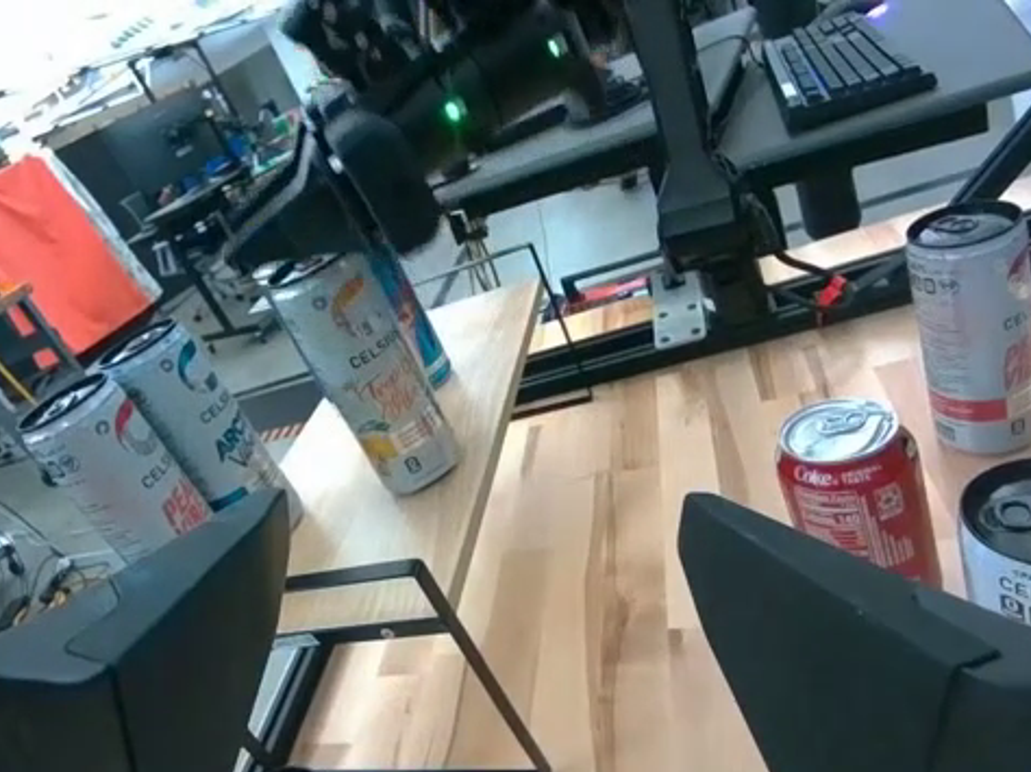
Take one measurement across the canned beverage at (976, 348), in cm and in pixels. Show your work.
Real size ≈ 15.9 cm
Edges: (963, 206), (987, 453)
Size in the image = √((987 − 963)² + (453 − 206)²) = 248 px
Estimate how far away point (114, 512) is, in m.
0.382
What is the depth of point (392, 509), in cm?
44.3
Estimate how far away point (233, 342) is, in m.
4.685
